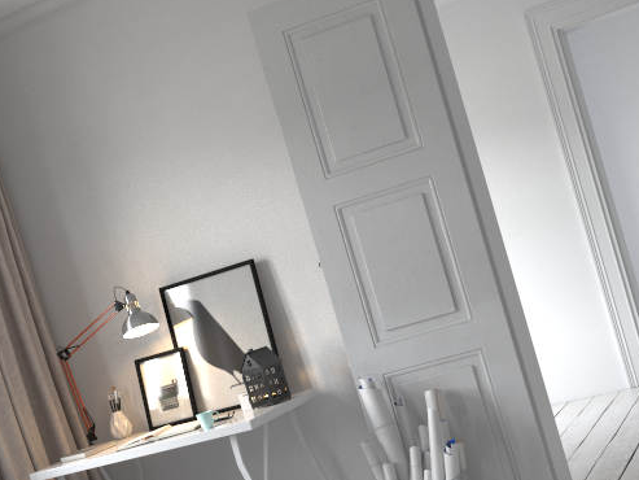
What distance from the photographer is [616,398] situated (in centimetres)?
718

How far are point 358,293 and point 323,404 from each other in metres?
0.57

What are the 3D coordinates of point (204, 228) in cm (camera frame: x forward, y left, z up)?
(512, 51, 5)

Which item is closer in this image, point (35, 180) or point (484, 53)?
point (35, 180)

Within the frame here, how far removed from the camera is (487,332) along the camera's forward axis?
15.1 feet

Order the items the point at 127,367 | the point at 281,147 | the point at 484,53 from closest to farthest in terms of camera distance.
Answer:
the point at 281,147, the point at 127,367, the point at 484,53

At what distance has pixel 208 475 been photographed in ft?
17.1

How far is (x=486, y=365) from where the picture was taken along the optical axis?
4.60 m

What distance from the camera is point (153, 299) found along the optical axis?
525 centimetres

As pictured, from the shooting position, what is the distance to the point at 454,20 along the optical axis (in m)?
7.72

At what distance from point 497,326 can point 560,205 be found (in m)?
3.13

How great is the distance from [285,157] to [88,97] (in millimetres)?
1022

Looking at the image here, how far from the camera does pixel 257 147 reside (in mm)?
4989

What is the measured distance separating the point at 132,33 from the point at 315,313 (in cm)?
150

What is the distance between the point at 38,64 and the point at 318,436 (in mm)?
2159

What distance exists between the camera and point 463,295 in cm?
461

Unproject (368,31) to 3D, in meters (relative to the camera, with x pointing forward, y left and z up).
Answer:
(4.67, -0.19, 0.82)

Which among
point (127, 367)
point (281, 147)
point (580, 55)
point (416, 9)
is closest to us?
point (416, 9)

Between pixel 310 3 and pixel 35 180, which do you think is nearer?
pixel 310 3

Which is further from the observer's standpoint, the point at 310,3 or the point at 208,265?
the point at 208,265

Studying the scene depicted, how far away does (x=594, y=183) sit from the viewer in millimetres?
7437

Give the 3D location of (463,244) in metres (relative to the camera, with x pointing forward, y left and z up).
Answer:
(4.60, -0.57, -0.02)

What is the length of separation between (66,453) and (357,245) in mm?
1672
